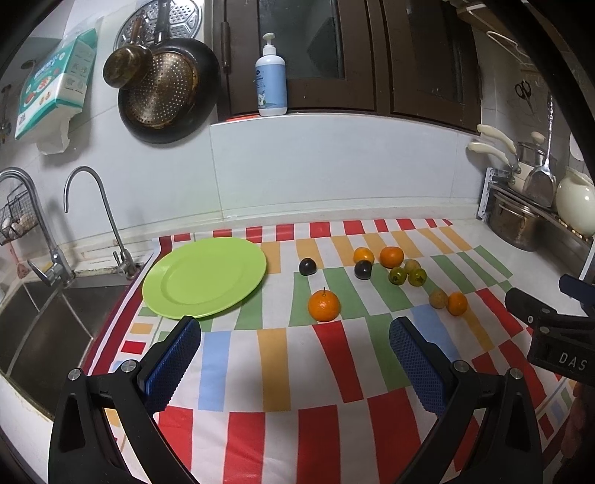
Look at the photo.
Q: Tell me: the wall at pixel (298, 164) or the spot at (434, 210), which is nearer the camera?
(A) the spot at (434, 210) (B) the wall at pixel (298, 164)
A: (B) the wall at pixel (298, 164)
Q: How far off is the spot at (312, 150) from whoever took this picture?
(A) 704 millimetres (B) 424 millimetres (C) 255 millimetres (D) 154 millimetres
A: (B) 424 millimetres
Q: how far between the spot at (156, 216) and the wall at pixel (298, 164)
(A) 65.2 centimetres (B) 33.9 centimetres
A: (B) 33.9 centimetres
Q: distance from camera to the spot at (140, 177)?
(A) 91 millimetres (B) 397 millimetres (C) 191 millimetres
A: (B) 397 millimetres
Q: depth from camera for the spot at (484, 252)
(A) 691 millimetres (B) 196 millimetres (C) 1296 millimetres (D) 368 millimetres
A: (D) 368 millimetres
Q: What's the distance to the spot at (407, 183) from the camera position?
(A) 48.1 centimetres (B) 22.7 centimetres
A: (A) 48.1 centimetres
